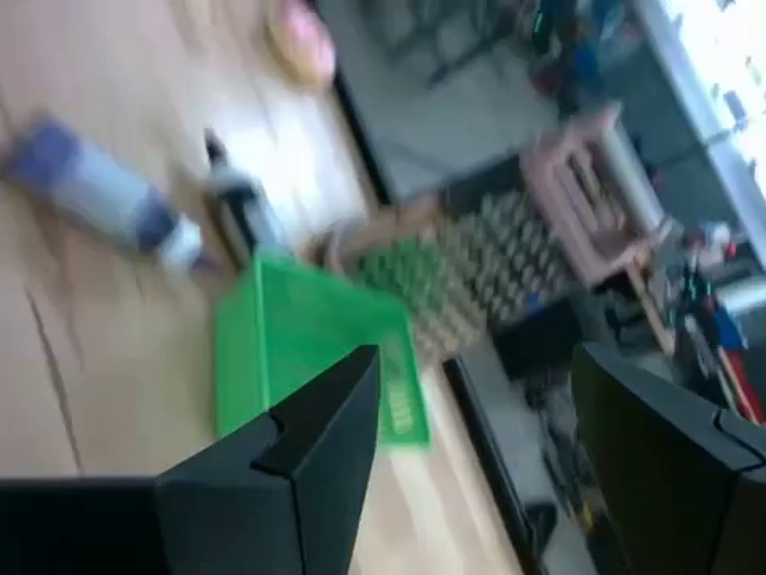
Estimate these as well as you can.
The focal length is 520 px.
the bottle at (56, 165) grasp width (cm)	3.5
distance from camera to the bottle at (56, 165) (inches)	9.8
